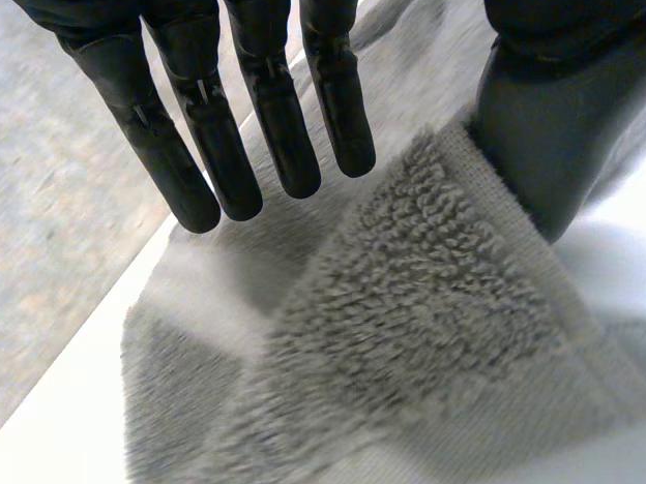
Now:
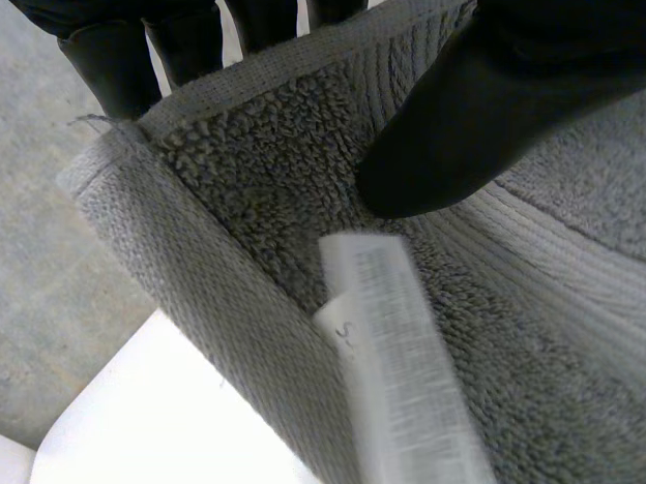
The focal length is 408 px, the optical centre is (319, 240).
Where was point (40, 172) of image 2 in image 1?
out of view
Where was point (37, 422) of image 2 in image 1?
out of view
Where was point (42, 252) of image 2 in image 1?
out of view
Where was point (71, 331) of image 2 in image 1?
out of view
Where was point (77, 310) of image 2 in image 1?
out of view
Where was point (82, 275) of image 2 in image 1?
out of view
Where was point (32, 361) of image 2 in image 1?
out of view
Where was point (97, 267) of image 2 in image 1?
out of view
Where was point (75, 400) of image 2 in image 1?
out of view
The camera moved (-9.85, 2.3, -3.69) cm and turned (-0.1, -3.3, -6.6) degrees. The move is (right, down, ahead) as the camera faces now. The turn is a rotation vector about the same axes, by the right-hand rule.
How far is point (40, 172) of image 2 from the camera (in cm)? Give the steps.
Match in image 1: out of view, so can't triangulate
Estimated depth ≈ 49.0 cm
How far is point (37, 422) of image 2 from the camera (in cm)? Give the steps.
Match in image 1: out of view, so can't triangulate
Estimated depth ≈ 51.4 cm
